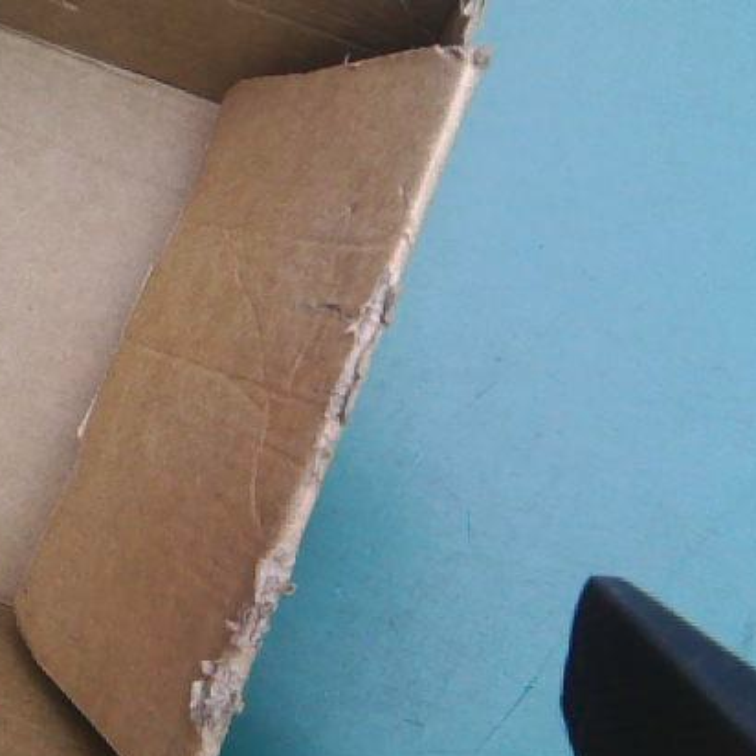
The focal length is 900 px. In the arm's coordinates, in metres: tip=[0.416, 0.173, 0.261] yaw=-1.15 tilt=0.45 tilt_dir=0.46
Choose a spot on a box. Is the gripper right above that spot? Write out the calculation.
Box: pixel (35, 312)
Spot straight below the gripper: (275, 592)
Gap right in the image ≈ -0.079 m
Gap up in the image ≈ 0.073 m
Image right, in the arm's axes = (cos(yaw), sin(yaw)) = (cos(-1.15), sin(-1.15)) = (0.408, -0.913)
Image up, in the arm's axes = (-sin(yaw), cos(yaw)) = (0.913, 0.408)
Move = gap right * image right + gap up * image up = -0.079 * (0.408, -0.913) + 0.073 * (0.913, 0.408) = (0.034, 0.102) m
Target = tip + move = (0.416, 0.173) + (0.034, 0.102) = (0.450, 0.275) m
Length of the move = sqrt(0.034^2 + 0.102^2) = 0.108 m
Lined up (within 0.02 m)? 0.108 >= 0.02, so no
